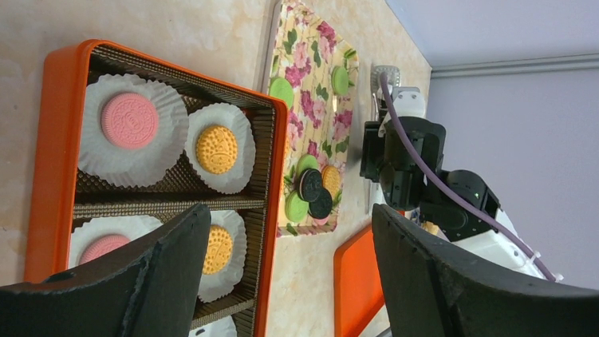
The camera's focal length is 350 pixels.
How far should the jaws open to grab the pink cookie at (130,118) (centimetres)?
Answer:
4.3 cm
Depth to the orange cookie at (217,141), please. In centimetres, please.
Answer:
33.9 cm
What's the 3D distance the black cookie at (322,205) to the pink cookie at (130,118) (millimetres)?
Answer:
307 mm
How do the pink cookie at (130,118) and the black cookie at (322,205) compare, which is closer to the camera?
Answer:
the pink cookie
